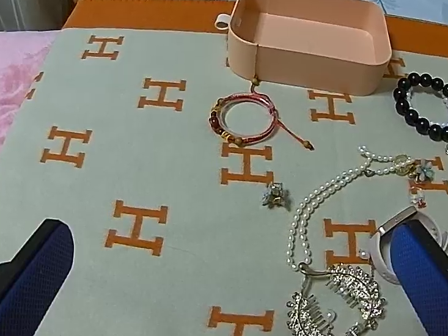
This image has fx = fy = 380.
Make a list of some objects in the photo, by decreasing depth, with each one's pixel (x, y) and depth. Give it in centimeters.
red string bracelet: [217, 123]; 36.2 cm
small flower hair claw: [425, 171]; 32.3 cm

